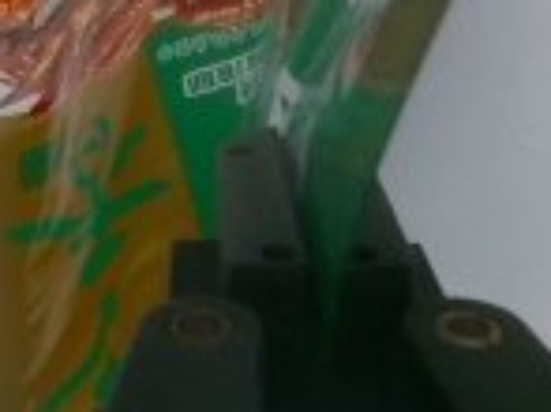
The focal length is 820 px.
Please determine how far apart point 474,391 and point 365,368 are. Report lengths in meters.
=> 0.019
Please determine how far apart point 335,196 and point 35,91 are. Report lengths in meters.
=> 0.181
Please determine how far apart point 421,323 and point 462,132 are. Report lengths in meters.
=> 0.169
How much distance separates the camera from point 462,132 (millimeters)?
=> 239
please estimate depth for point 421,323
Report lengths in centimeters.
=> 7.8
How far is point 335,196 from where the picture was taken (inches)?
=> 3.6
